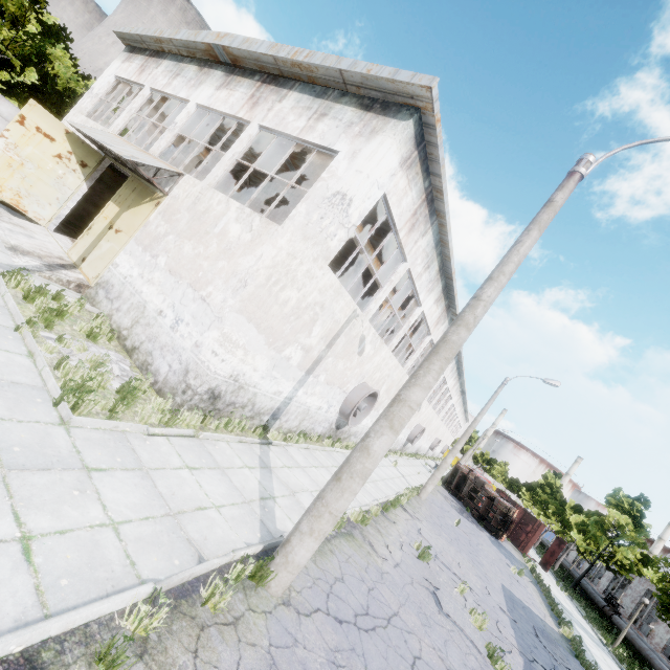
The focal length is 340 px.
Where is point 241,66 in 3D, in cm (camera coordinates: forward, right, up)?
(1277, -357, 1024)

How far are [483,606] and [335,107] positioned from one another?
1628 centimetres

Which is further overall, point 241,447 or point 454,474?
point 454,474

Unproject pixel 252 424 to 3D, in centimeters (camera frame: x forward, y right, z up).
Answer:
(1072, -263, -286)

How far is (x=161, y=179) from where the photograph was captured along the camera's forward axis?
1194cm

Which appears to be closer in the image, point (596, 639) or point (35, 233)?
point (35, 233)

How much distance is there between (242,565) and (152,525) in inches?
56.4

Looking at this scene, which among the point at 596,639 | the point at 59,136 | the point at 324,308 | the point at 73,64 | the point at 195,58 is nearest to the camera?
the point at 324,308

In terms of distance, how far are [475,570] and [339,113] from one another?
18055 mm

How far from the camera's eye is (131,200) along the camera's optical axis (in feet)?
40.0

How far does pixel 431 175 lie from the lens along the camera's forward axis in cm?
1055

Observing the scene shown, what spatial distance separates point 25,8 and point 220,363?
75.3ft

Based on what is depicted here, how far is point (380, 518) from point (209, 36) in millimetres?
19254

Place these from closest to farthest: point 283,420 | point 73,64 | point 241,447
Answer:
point 241,447 → point 283,420 → point 73,64

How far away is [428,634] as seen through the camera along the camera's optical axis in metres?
7.23

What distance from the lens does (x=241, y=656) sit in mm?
3988

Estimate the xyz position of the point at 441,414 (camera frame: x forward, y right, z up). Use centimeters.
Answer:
(3884, 1232, -916)

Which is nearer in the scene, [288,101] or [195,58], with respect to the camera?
[288,101]

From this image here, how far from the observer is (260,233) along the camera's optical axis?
30.0 ft

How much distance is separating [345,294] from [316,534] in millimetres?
7024

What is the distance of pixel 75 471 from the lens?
4.72 metres

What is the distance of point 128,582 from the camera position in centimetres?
385

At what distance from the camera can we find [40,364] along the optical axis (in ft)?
20.2
